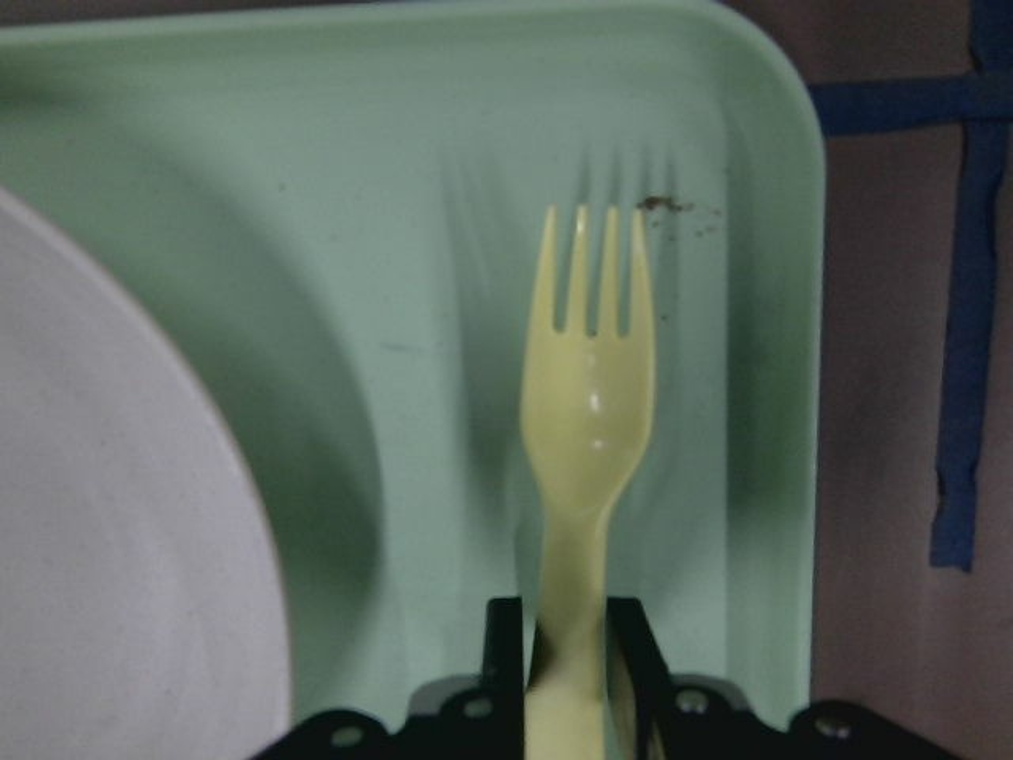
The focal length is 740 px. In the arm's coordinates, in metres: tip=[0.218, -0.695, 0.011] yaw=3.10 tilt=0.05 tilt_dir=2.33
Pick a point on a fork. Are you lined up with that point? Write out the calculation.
Fork: pixel (589, 372)
Going straight down, the gripper lands at: (564, 647)
Error right in the picture ≈ 0.004 m
Error up in the picture ≈ 0.061 m
Picture right, in the arm's axes = (cos(yaw), sin(yaw)) = (cos(3.10), sin(3.10)) = (-0.999, 0.042)
Picture up, in the arm's axes = (-sin(yaw), cos(yaw)) = (-0.042, -0.999)
Move = error right × picture right + error up × picture up = 0.004 × (-0.999, 0.042) + 0.061 × (-0.042, -0.999) = (-0.007, -0.061) m
New position = tip + move = (0.218, -0.695) + (-0.007, -0.061) = (0.211, -0.756) m
Length of the move = √((-0.007)² + (-0.061)²) = 0.061 m
Lined up (within 0.02 m)? 0.061 ≥ 0.02, so no
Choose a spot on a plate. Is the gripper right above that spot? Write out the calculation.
Plate: pixel (146, 648)
Going straight down, the gripper lands at: (564, 647)
Error right in the picture ≈ -0.093 m
Error up in the picture ≈ 0.000 m
Picture right, in the arm's axes = (cos(yaw), sin(yaw)) = (cos(3.10), sin(3.10)) = (-0.999, 0.042)
Picture up, in the arm's axes = (-sin(yaw), cos(yaw)) = (-0.042, -0.999)
Move = error right × picture right + error up × picture up = -0.093 × (-0.999, 0.042) + 0.000 × (-0.042, -0.999) = (0.093, -0.004) m
New position = tip + move = (0.218, -0.695) + (0.093, -0.004) = (0.311, -0.699) m
Length of the move = √(0.093² + (-0.004)²) = 0.093 m
Lined up (within 0.02 m)? 0.093 ≥ 0.02, so no
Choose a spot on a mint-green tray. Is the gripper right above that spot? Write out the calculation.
Mint-green tray: pixel (318, 189)
Going straight down, the gripper lands at: (564, 647)
Error right in the picture ≈ -0.048 m
Error up in the picture ≈ 0.098 m
Picture right, in the arm's axes = (cos(yaw), sin(yaw)) = (cos(3.10), sin(3.10)) = (-0.999, 0.042)
Picture up, in the arm's axes = (-sin(yaw), cos(yaw)) = (-0.042, -0.999)
Move = error right × picture right + error up × picture up = -0.048 × (-0.999, 0.042) + 0.098 × (-0.042, -0.999) = (0.044, -0.100) m
New position = tip + move = (0.218, -0.695) + (0.044, -0.100) = (0.262, -0.795) m
Length of the move = √(0.044² + (-0.100)²) = 0.109 m
Lined up (within 0.02 m)? 0.109 ≥ 0.02, so no
